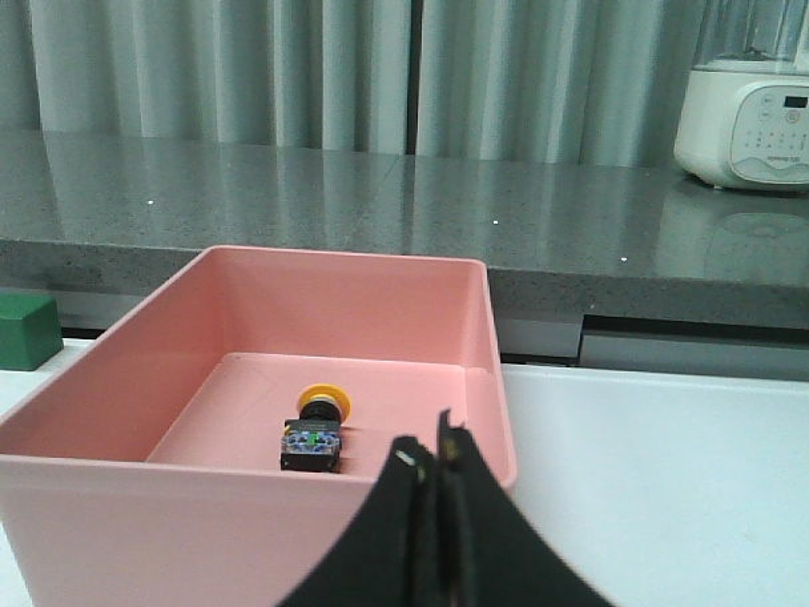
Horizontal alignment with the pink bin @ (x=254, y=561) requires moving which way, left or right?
left
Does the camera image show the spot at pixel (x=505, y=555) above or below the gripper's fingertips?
below
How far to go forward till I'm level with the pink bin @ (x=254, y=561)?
5.5 inches
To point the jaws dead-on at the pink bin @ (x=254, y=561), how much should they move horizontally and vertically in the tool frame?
left by 3.1 inches; down by 5.6 inches
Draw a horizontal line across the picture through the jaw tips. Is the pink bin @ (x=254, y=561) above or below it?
below
